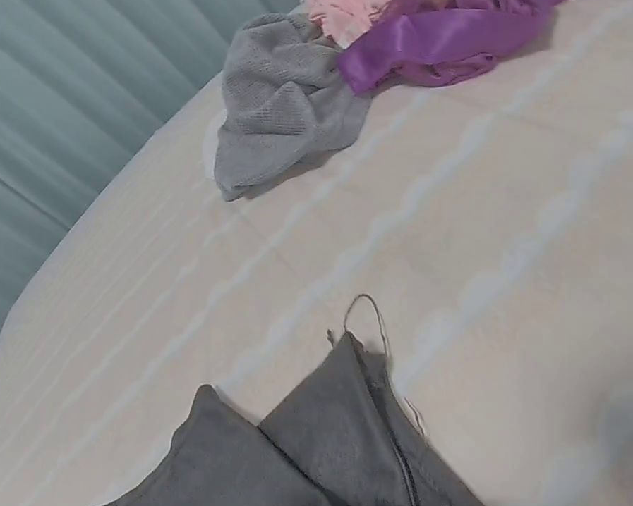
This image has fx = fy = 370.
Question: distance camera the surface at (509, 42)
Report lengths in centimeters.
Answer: 25

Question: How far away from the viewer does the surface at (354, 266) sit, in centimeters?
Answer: 21

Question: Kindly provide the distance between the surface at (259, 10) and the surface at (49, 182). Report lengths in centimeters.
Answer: 107

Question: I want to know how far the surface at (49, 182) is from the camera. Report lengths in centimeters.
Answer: 128

